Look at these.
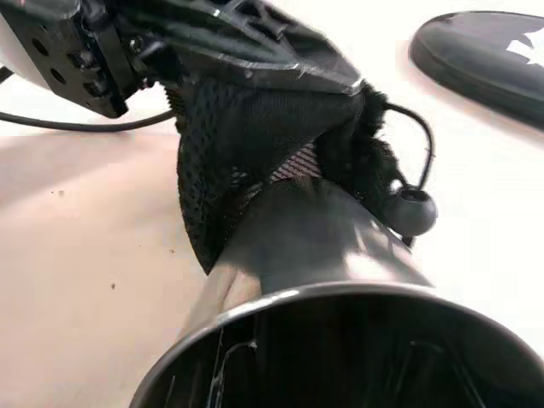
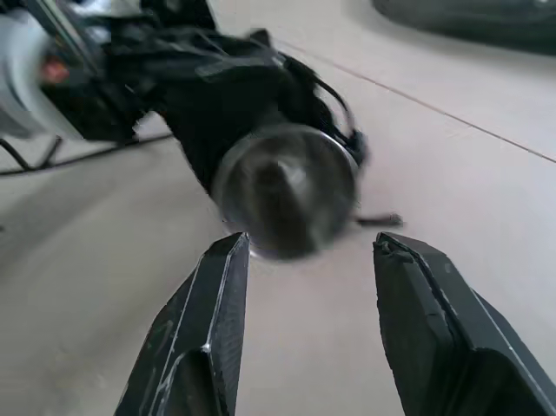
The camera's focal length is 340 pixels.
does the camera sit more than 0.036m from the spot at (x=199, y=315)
Yes
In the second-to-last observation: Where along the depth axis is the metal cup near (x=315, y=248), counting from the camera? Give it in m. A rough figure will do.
0.05m
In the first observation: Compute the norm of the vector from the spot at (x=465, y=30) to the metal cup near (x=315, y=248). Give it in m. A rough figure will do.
0.39m
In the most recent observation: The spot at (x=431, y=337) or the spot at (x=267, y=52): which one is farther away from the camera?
The spot at (x=267, y=52)
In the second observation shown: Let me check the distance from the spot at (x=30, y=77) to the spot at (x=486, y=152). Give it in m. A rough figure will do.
0.28m
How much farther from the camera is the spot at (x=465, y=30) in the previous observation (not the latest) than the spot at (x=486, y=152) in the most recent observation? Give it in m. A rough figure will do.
0.09m
